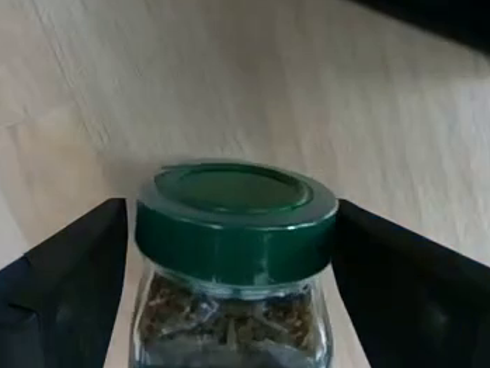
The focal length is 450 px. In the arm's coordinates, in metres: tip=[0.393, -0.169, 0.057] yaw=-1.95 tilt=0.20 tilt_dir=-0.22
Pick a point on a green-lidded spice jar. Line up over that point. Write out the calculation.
Green-lidded spice jar: at (235, 224)
Where the gripper would land: (228, 215)
Offset right in the picture ≈ 0.000 m
Offset up in the picture ≈ 0.005 m
Picture right, in the arm's axes = (cos(yaw), sin(yaw)) = (cos(-1.95), sin(-1.95)) = (-0.370, -0.929)
Picture up, in the arm's axes = (-sin(yaw), cos(yaw)) = (0.929, -0.370)
Move = offset right · picture right + offset up · picture up = 0.000 · (-0.370, -0.929) + 0.005 · (0.929, -0.370) = (0.005, -0.002) m
New position = tip + move = (0.393, -0.169) + (0.005, -0.002) = (0.398, -0.171) m
Distance to move = √(0.005² + (-0.002)²) = 0.005 m
Lined up already (within 0.02 m)? 0.005 < 0.02, so yes
